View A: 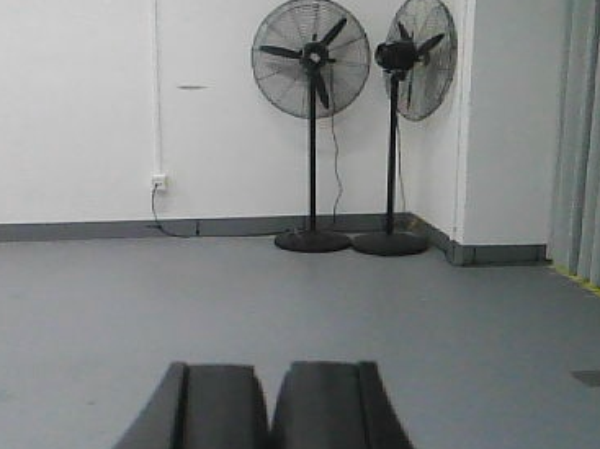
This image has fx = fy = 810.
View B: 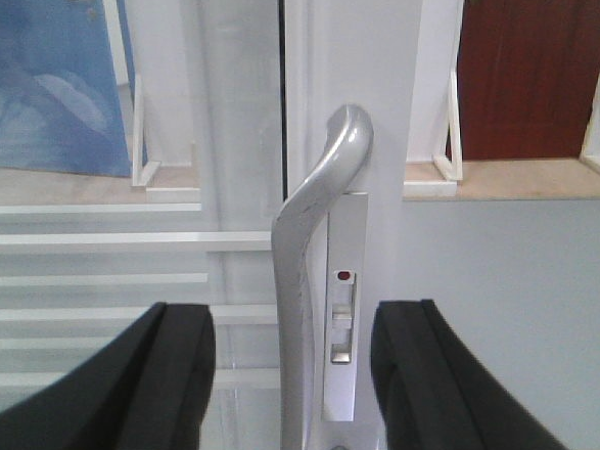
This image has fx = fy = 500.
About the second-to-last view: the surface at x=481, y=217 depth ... 3.73 meters.
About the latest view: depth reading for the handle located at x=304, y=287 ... 0.34 meters.
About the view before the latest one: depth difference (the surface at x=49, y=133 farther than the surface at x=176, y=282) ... 0.63 meters.
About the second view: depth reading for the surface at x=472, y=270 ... 2.11 meters.
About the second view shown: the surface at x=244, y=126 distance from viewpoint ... 0.35 meters.
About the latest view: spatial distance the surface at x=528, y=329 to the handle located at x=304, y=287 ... 1.67 meters.
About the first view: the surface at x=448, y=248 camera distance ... 3.89 meters.
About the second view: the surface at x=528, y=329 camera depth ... 1.78 meters.
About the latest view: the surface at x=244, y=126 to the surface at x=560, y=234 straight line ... 2.40 meters.
